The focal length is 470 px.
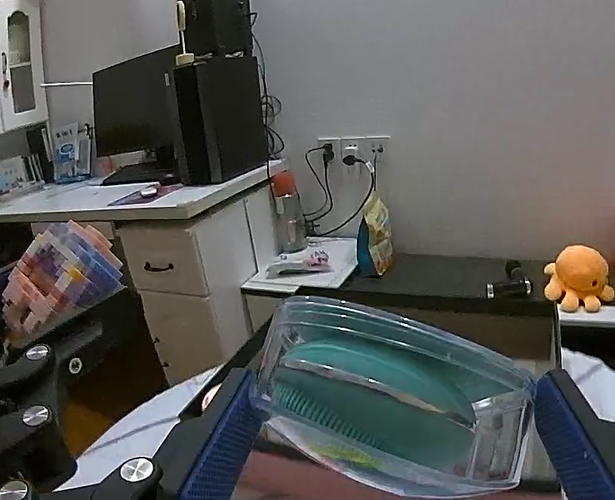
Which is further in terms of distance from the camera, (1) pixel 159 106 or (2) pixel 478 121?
(1) pixel 159 106

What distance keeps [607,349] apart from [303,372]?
3.761 feet

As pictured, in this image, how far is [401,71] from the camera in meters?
1.311

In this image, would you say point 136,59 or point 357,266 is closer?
point 357,266

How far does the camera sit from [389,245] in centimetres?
143.9

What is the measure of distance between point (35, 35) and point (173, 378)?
1915mm

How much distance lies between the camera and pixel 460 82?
1.245 metres

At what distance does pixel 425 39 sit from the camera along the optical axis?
124.3cm

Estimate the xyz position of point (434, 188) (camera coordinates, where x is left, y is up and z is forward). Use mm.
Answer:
(-391, 193, 1398)

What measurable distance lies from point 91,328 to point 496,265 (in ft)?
4.408

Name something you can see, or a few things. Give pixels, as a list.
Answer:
- clear plastic case (398, 405)

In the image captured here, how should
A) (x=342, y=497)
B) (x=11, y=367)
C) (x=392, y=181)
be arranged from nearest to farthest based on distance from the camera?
(x=11, y=367) → (x=342, y=497) → (x=392, y=181)

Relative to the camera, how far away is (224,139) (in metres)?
1.353

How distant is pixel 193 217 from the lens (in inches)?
47.06

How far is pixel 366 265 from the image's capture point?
1.377 metres

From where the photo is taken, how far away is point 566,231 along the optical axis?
1.252 metres

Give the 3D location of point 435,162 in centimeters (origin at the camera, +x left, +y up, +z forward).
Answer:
(-38.5, 26.9, 136.6)

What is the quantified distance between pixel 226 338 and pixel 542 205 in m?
1.019
